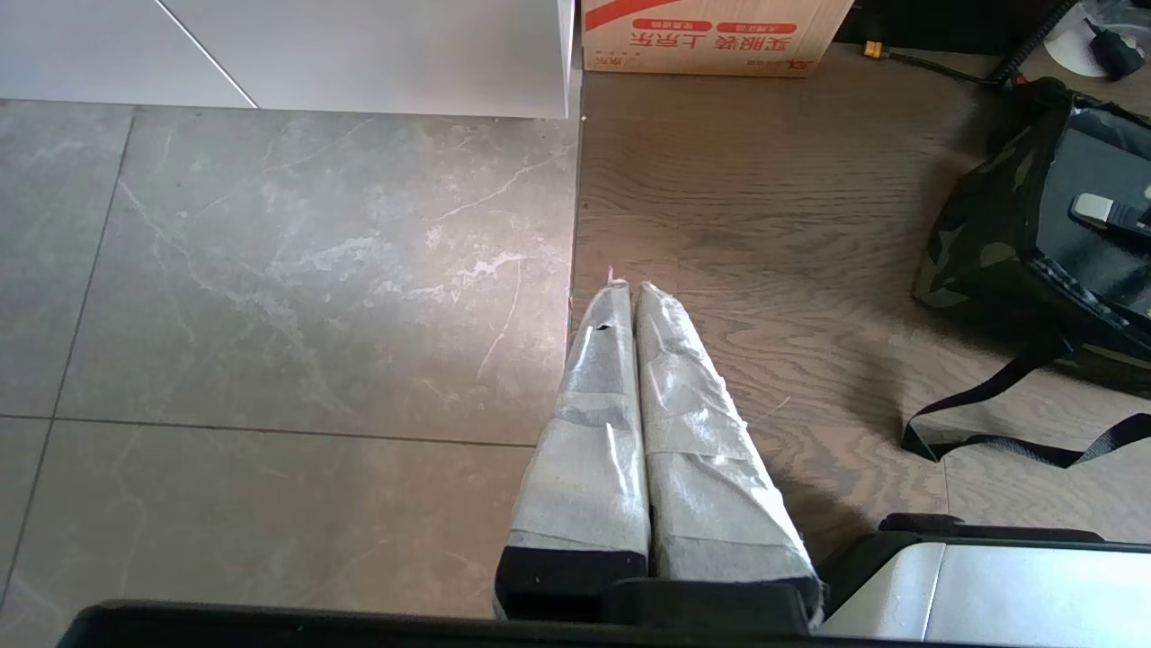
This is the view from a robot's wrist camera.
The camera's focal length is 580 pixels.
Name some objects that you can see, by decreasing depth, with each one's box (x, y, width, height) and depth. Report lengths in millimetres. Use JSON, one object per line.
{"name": "black power plug", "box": [1086, 20, 59, 61], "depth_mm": 758}
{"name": "black cable", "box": [984, 0, 94, 87], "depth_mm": 753}
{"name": "cardboard box", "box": [583, 0, 269, 76], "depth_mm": 705}
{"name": "white cabinet", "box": [0, 0, 250, 107], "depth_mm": 568}
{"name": "camouflage bag", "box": [902, 88, 249, 380], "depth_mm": 566}
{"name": "white cabinet", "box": [164, 0, 409, 117], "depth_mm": 553}

